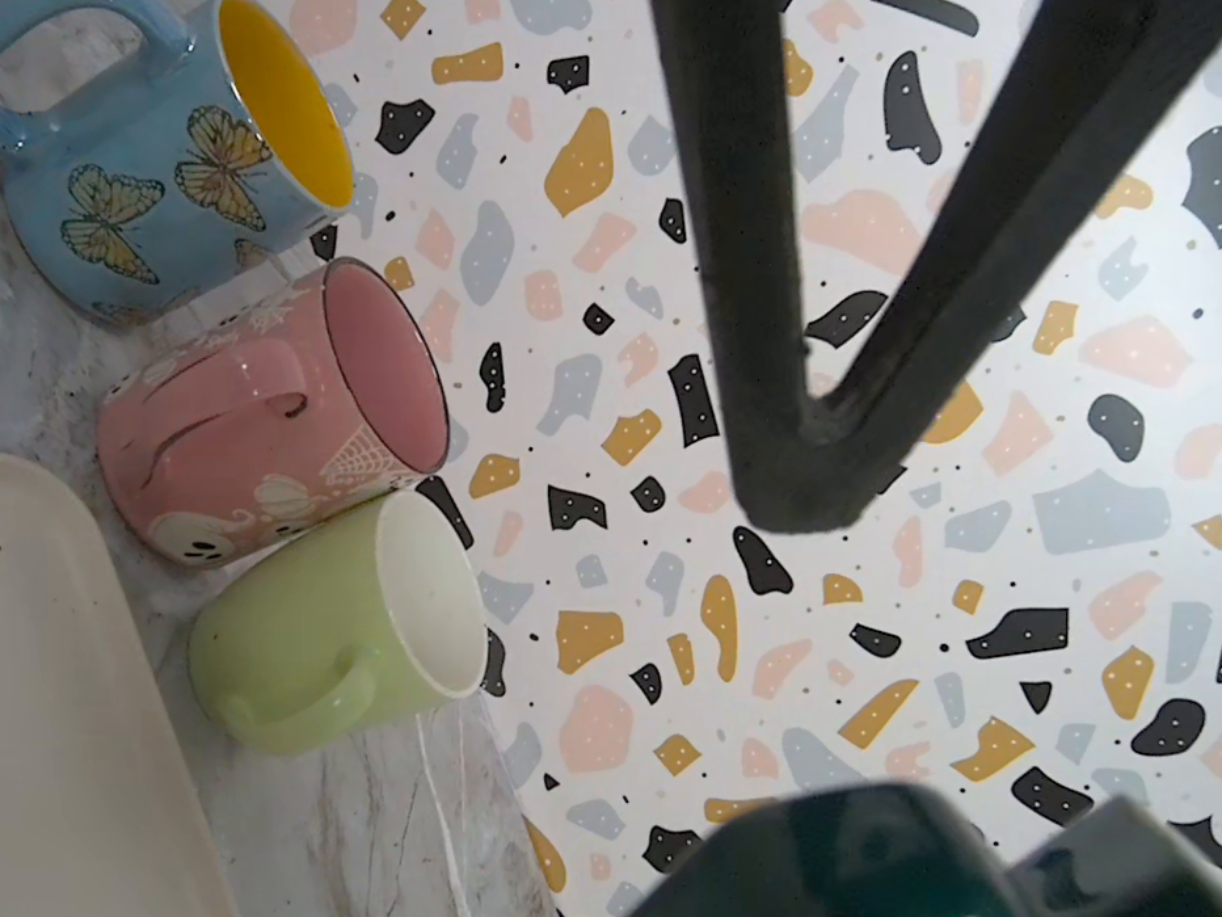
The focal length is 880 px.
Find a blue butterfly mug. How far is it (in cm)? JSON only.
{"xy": [182, 168], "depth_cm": 32.7}
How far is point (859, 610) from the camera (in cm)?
57.1
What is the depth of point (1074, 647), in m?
0.542
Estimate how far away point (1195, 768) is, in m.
0.533
